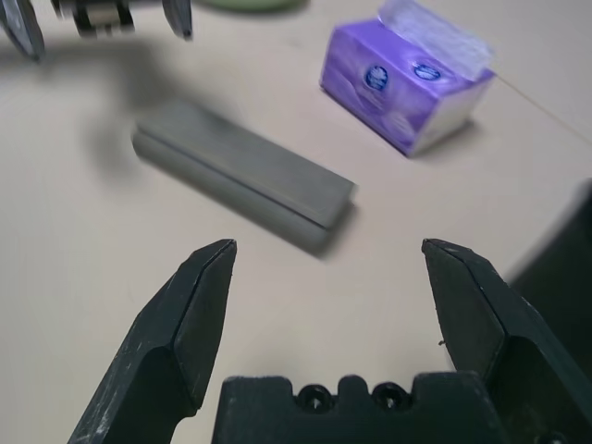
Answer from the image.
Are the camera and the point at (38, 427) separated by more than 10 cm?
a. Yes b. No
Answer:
a
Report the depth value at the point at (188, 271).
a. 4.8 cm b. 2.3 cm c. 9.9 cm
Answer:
c
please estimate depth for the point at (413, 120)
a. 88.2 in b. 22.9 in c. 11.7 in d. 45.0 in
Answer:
c
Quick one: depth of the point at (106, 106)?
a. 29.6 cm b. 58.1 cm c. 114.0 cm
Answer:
a
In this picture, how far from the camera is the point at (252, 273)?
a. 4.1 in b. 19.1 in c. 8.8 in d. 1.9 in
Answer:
c
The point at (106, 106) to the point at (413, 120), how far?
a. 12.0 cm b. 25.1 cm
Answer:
b
